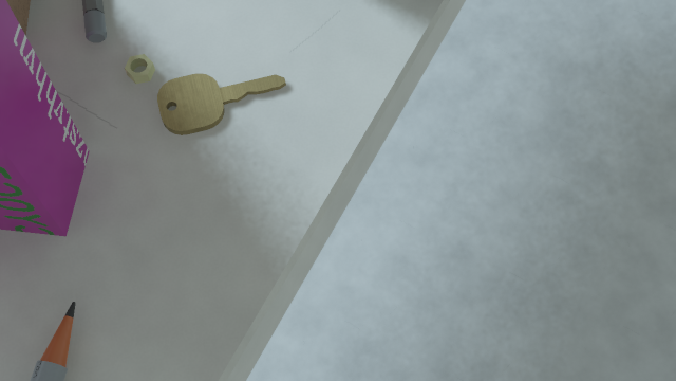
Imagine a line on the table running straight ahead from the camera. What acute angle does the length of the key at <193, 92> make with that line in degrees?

76°

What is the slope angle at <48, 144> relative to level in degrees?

90°

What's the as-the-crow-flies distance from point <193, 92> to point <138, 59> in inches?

1.0 inches

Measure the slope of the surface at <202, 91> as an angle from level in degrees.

0°

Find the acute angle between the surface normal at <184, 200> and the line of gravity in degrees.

0°

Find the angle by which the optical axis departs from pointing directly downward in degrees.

26°

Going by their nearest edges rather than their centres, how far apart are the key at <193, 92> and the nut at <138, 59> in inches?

0.3 inches

